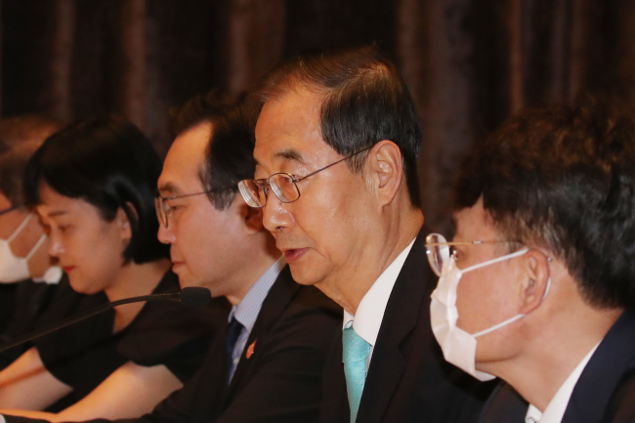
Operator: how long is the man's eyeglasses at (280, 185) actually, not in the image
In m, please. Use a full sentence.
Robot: The maximum extent of the man's eyeglasses at (280, 185) is roughly 0.15 m.
